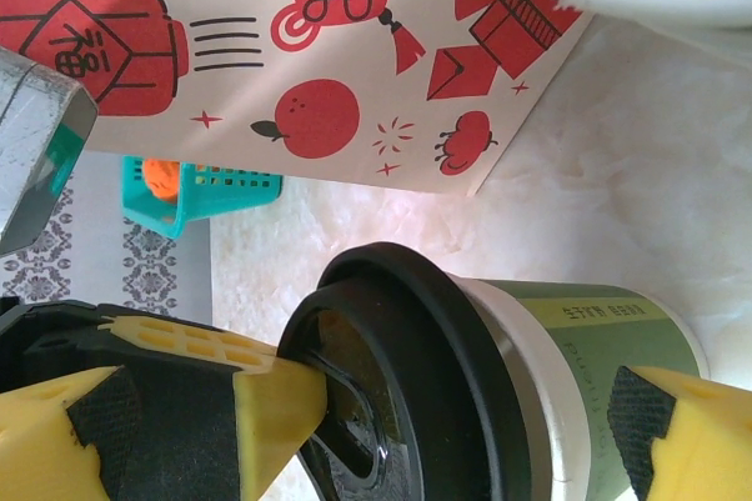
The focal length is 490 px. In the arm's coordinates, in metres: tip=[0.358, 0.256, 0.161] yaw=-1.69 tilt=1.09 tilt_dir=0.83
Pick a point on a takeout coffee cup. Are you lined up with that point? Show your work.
Takeout coffee cup: pixel (470, 385)
Spot straight below the gripper: (457, 376)
Offset right in the image ~ 0.003 m
Offset up in the image ~ -0.001 m
Image right, in the arm's axes = (cos(yaw), sin(yaw)) = (cos(-1.69), sin(-1.69)) = (-0.119, -0.993)
Image up, in the arm's axes = (-sin(yaw), cos(yaw)) = (0.993, -0.119)
Move = offset right * image right + offset up * image up = 0.003 * (-0.119, -0.993) + (-0.001) * (0.993, -0.119) = (-0.001, -0.003) m
Target = tip + move = (0.358, 0.256) + (-0.001, -0.003) = (0.357, 0.253) m
Length of the move = sqrt((-0.001)**2 + (-0.003)**2) = 0.003 m
Lined up (within 0.02 m)? 0.003 < 0.02, so yes
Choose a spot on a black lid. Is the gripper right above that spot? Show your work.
Black lid: pixel (424, 422)
Spot straight below the gripper: (457, 376)
Offset right in the image ~ -0.001 m
Offset up in the image ~ -0.008 m
Image right, in the arm's axes = (cos(yaw), sin(yaw)) = (cos(-1.69), sin(-1.69)) = (-0.119, -0.993)
Image up, in the arm's axes = (-sin(yaw), cos(yaw)) = (0.993, -0.119)
Move = offset right * image right + offset up * image up = -0.001 * (-0.119, -0.993) + (-0.008) * (0.993, -0.119) = (-0.008, 0.002) m
Target = tip + move = (0.358, 0.256) + (-0.008, 0.002) = (0.350, 0.258) m
Length of the move = sqrt((-0.008)**2 + 0.002**2) = 0.008 m
Lined up (within 0.02 m)? 0.008 < 0.02, so yes
